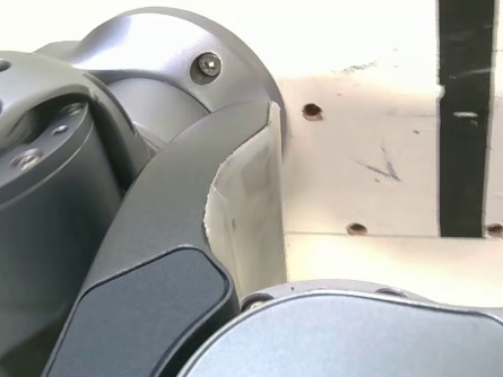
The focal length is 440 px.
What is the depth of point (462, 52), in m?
0.165
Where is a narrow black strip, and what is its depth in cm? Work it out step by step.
Pixel: (468, 45)
Endpoints: (439, 57), (494, 60)
Size in pixels = √((494 - 439)² + (60 - 57)²) = 55 px
True size ≈ 2.0 cm
Depth = focal length · true size / size in pixels = 440 · 2.0 / 55 = 16.0 cm
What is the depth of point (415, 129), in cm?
18.8
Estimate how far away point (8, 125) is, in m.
0.095
